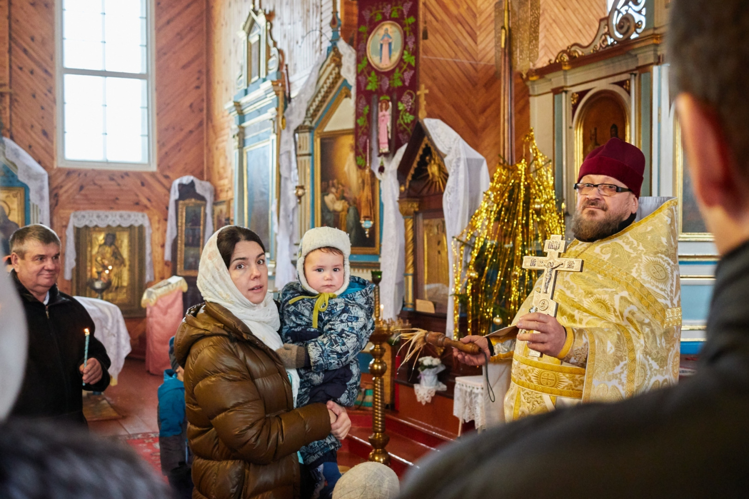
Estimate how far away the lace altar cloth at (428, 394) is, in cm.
617.4
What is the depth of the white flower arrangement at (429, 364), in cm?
623.8
